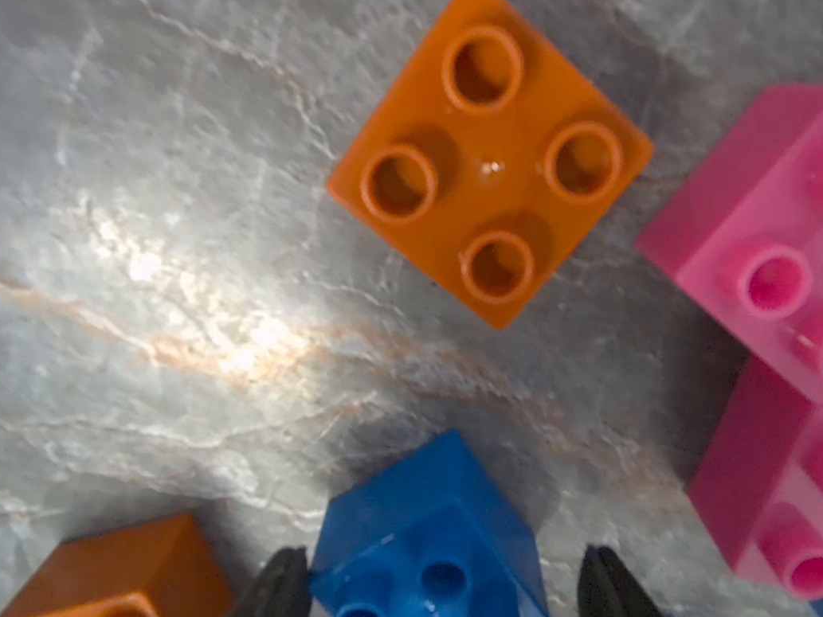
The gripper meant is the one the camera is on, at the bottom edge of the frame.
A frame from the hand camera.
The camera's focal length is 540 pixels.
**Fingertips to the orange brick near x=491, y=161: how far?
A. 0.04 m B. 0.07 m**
B

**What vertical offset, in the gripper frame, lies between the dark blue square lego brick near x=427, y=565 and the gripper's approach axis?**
0.01 m up

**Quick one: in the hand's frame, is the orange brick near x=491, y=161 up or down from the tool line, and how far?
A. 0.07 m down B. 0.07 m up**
B

